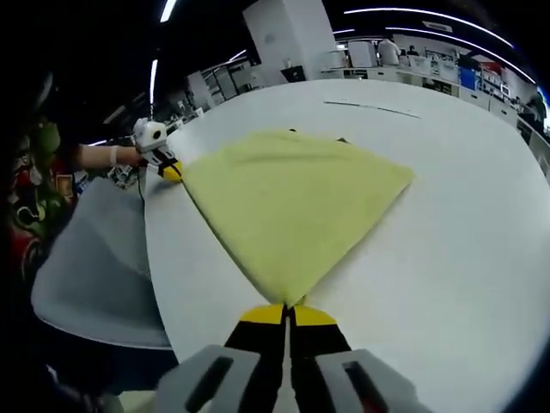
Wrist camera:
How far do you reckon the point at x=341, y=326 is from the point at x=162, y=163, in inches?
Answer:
Close to 17.5 in.
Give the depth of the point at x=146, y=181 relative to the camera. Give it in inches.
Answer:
Close to 19.0 in.
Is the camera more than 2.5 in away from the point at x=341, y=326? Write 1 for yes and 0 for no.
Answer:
1
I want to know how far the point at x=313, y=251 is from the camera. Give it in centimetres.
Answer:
13.7 cm or so.
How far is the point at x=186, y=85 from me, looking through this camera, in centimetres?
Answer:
410.4 cm from the camera.
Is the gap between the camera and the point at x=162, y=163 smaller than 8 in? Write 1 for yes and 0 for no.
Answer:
0
